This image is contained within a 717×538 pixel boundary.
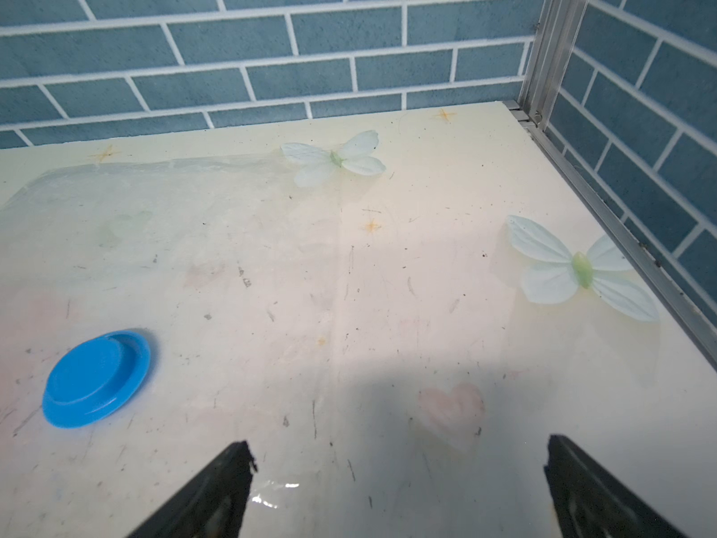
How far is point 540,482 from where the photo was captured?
0.432 feet

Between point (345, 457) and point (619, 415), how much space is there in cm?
14.6

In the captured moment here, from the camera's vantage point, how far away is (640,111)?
26.8 centimetres

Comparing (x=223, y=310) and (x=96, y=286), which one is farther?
(x=96, y=286)

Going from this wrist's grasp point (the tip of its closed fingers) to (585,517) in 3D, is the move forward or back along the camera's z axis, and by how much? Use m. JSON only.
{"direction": "back", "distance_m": 0.025}

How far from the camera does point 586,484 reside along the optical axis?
66 mm

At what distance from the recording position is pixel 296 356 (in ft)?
0.617

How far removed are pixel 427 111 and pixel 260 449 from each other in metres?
0.380

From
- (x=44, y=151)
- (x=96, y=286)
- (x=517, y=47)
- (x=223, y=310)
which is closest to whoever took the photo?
(x=223, y=310)

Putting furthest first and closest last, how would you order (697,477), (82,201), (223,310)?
(82,201) → (223,310) → (697,477)

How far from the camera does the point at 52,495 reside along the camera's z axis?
15.9 cm

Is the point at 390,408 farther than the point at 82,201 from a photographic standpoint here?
No

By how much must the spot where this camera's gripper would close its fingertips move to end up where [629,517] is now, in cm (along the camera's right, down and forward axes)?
(4.5, -0.5, -3.7)

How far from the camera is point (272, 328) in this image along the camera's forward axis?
202 millimetres

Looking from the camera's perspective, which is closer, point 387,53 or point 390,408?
point 390,408

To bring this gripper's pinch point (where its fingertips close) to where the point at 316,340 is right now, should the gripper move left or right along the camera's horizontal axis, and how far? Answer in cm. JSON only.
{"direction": "left", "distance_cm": 3.6}

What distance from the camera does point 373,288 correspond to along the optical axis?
0.214m

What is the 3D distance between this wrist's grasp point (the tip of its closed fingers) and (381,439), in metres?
0.067

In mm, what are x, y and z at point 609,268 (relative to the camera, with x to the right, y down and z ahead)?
(185, 0, 204)

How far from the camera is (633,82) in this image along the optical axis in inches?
10.71

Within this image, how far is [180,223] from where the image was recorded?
0.281 m

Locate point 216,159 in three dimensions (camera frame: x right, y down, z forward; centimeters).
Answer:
(-14.8, -10.8, 34.3)

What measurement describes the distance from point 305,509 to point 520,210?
0.250m

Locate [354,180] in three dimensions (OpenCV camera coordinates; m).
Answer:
(-0.002, -0.079, 0.298)

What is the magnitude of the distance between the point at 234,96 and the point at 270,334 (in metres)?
0.312

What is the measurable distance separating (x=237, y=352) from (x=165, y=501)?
72 mm

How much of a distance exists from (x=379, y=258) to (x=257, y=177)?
6.39 inches
